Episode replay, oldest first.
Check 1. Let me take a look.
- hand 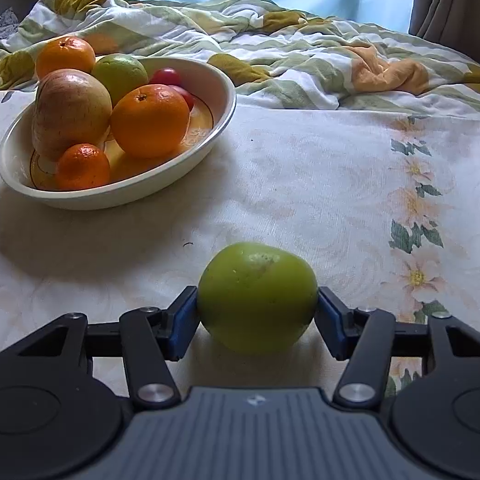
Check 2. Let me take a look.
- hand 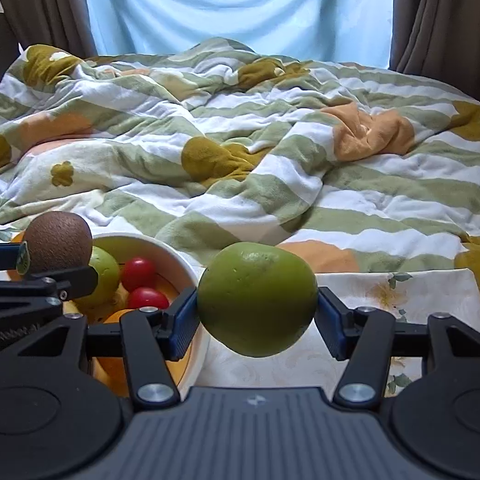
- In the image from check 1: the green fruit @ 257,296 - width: 4.4 cm.
